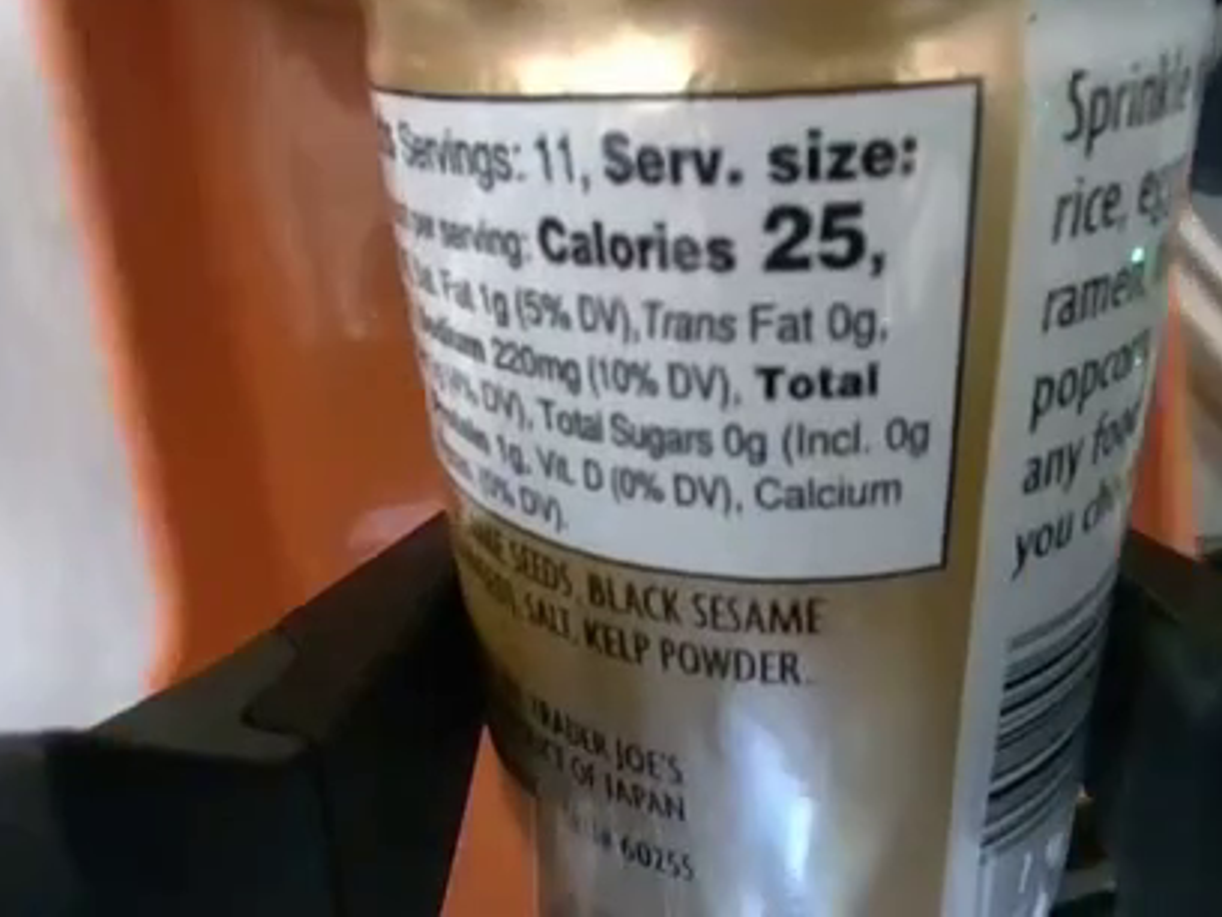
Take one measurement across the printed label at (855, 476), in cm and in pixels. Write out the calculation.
True size ≈ 5.5 cm
Edges: (459, 545), (1143, 427)
Size in pixels = √((1143 − 459)² + (545 − 427)²) = 694 px
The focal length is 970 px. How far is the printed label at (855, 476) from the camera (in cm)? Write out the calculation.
Distance from the camera = focal length × true size ÷ size in pixels = 970 × 5.5 ÷ 694 = 7.7 cm
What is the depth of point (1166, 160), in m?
0.064
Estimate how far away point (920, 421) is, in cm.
6.3
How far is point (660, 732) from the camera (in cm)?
7.2
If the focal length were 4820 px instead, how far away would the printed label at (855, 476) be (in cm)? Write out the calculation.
Distance from the camera = focal length × true size ÷ size in pixels = 4820 × 5.5 ÷ 694 = 38.2 cm
